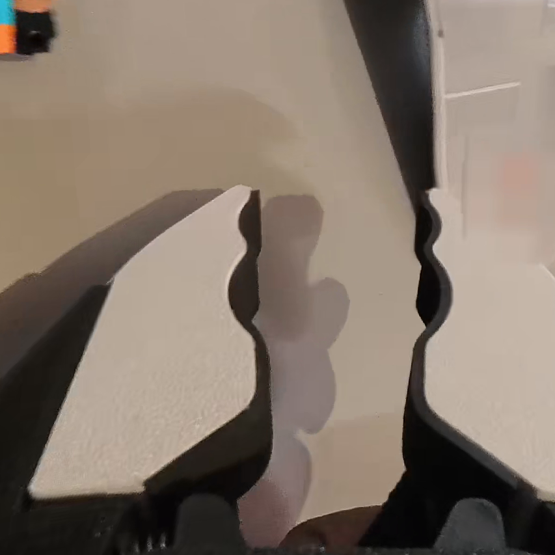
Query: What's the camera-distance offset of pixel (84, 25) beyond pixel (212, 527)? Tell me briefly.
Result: Looks like 74 millimetres.
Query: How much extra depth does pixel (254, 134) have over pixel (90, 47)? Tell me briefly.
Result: 27 millimetres more distance.
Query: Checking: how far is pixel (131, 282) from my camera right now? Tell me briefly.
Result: It's about 98 millimetres away.
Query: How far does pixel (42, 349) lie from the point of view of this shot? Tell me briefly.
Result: 87 millimetres.
